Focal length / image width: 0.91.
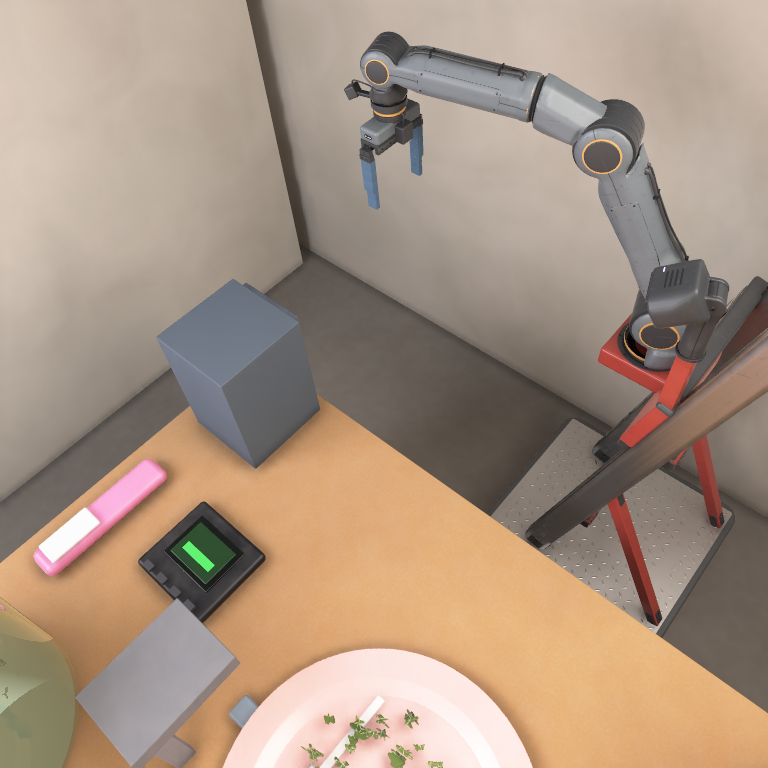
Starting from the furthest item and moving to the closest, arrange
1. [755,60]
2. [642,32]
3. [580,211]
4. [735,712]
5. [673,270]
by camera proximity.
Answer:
[580,211], [642,32], [755,60], [735,712], [673,270]

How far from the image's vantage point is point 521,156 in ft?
6.66

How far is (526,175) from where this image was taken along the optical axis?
2064 mm

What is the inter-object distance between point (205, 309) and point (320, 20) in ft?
3.90

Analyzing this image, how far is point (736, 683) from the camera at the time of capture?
2025 mm

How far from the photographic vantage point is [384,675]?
1397 mm

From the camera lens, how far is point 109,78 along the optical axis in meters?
2.06

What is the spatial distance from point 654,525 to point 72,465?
6.740 feet

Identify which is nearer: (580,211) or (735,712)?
(735,712)

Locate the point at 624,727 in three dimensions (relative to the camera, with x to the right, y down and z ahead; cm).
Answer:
(45.6, 65.1, 133.1)

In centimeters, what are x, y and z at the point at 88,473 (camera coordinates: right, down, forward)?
(-109.7, 33.2, 260.6)

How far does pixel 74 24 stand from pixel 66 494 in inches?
61.31

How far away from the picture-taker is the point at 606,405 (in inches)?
98.84

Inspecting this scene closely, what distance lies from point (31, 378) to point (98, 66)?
1038 millimetres

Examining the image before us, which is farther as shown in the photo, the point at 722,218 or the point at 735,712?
the point at 722,218

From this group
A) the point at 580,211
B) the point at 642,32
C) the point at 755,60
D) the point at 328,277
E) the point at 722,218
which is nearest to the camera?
the point at 755,60

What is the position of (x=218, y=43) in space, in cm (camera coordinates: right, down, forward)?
(-53.9, -110.8, 228.4)

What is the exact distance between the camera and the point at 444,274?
8.732 ft

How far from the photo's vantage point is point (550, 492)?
2.22m

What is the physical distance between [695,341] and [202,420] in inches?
45.74

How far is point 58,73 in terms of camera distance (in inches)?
76.49

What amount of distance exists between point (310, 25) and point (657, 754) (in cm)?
221.7

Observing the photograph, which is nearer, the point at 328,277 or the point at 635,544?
the point at 635,544
